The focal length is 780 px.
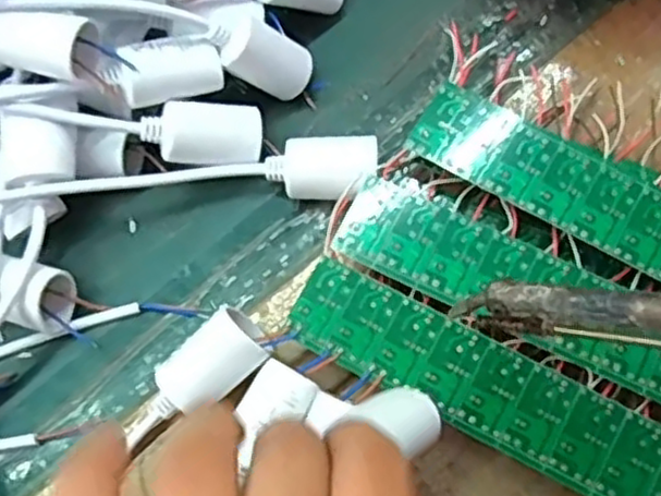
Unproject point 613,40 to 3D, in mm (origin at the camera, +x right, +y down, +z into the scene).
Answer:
(145, -106, 384)

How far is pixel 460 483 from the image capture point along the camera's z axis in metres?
0.330

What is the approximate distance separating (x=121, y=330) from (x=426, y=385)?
0.147m

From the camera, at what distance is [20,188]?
358 mm

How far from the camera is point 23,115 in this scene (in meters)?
0.356

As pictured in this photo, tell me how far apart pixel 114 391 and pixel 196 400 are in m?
0.055

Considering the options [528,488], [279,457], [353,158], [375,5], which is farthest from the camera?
[375,5]

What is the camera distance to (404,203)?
0.339 metres

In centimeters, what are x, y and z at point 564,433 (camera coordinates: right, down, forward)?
(9.4, 7.4, 30.5)

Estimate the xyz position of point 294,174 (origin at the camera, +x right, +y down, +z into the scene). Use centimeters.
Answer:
(-1.6, -3.4, 36.5)

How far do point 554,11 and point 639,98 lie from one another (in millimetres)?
67

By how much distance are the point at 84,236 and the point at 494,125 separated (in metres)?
0.205

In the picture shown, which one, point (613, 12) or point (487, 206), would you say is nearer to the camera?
point (487, 206)

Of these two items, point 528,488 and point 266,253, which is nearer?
point 528,488

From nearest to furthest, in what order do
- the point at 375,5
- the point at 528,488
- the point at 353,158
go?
the point at 528,488
the point at 353,158
the point at 375,5

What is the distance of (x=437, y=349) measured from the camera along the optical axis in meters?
0.322

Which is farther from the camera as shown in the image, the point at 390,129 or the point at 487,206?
the point at 390,129

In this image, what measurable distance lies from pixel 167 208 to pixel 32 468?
0.132 metres

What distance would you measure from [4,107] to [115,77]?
49 millimetres

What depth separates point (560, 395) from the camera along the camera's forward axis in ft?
1.015

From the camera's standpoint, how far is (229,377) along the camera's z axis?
1.082ft

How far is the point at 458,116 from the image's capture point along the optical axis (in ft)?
1.149

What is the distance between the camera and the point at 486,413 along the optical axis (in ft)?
1.024
